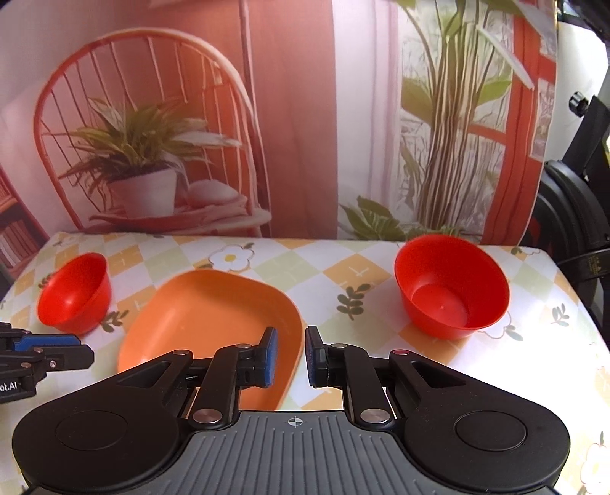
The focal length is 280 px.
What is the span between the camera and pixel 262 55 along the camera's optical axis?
290mm

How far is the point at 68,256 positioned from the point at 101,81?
0.990 ft

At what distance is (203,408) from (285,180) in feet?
1.369

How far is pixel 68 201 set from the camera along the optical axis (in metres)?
0.438

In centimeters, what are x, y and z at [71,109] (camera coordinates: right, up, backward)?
(-34.8, 24.7, -29.5)

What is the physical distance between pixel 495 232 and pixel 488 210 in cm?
5.5

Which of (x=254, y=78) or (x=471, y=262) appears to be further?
(x=254, y=78)

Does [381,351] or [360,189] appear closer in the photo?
[381,351]

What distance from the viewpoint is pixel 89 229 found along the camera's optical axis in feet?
1.645

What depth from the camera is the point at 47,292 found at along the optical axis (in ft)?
0.882

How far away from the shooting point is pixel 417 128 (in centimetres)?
35.6

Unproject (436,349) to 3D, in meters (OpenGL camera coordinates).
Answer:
(0.135, -0.078, -0.232)

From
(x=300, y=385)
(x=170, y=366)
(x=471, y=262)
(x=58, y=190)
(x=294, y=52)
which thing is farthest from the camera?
(x=58, y=190)

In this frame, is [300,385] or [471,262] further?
[471,262]

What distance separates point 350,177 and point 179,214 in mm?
297

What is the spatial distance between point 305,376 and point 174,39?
0.422m

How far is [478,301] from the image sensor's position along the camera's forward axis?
0.799 ft

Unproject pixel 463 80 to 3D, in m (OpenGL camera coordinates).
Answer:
(0.245, 0.265, -0.286)

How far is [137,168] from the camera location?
0.411 metres

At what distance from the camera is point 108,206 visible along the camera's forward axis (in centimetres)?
46.7

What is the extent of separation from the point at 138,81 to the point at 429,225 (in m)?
0.527

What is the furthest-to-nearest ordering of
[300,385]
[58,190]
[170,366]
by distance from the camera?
[58,190]
[300,385]
[170,366]

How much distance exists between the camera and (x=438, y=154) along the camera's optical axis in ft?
1.240
